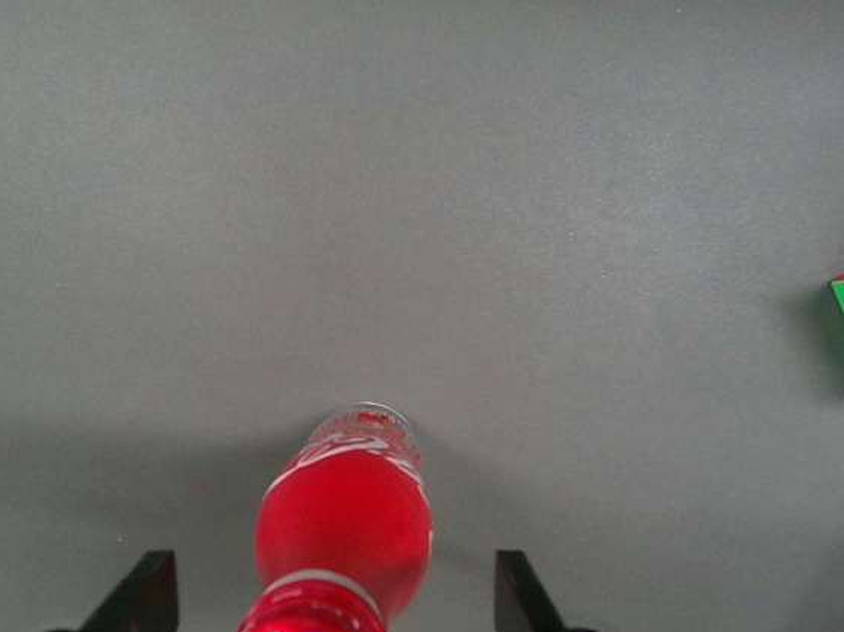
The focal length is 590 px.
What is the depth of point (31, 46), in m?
0.274
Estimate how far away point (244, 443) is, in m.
0.282
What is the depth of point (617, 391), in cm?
27.6
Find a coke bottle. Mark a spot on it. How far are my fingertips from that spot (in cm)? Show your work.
Where the fingertips would meet: pixel (329, 565), depth ≈ 15.5 cm
Coke bottle: pixel (344, 531), depth ≈ 14.8 cm
Forward = object depth − fingertip depth = 14.8 − 15.5 = -0.7 cm
Right of the fingertips ≈ 0.4 cm
Down from the fingertips ≈ -1.1 cm
Total distance = √(forward² + right² + down²) = √((-0.7)² + 0.4² + (-1.1)²) = 1.4 cm
